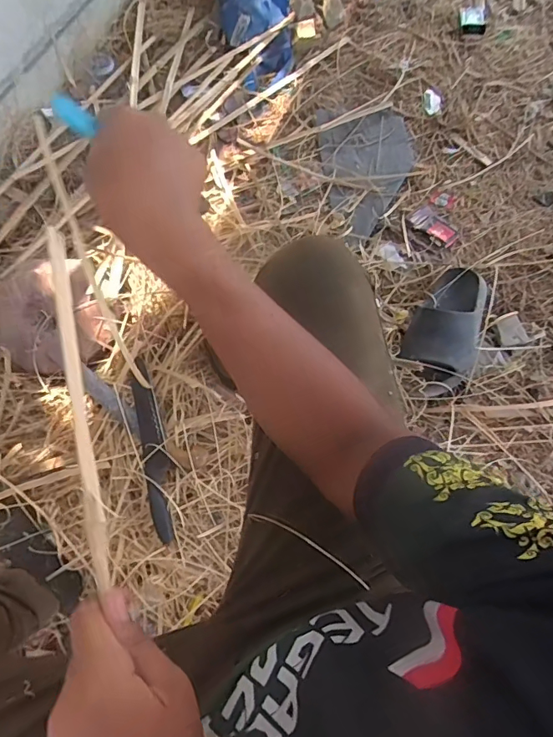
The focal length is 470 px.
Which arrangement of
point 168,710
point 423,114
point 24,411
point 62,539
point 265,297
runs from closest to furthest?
point 168,710 → point 265,297 → point 62,539 → point 24,411 → point 423,114

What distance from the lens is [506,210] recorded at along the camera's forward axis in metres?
0.952

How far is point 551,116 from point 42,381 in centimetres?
116.4

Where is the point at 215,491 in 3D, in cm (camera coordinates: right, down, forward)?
(-10.1, 20.5, 77.9)

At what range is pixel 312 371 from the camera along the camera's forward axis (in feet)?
1.170

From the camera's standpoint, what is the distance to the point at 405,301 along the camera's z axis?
2.936 ft

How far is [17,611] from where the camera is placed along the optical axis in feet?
1.992

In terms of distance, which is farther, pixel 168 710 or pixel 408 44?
pixel 408 44

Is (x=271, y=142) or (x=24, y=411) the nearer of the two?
(x=24, y=411)

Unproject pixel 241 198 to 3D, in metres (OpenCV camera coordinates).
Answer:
(-0.075, -0.368, 1.017)

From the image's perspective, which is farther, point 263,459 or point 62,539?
point 62,539

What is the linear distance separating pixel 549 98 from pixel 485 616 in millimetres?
1193

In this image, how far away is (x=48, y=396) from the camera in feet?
2.660

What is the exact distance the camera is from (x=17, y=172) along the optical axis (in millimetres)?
967

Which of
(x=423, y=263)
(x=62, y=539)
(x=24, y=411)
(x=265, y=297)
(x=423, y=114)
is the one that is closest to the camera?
(x=265, y=297)

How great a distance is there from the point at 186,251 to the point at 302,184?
0.742 metres

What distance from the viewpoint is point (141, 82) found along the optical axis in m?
1.058

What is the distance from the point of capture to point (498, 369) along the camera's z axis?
821 millimetres

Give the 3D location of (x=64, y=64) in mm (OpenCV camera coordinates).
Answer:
(-466, -668, 1032)

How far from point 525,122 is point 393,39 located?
382 mm

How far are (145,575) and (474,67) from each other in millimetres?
1262

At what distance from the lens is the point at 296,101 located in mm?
1081

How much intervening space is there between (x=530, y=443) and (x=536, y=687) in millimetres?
677
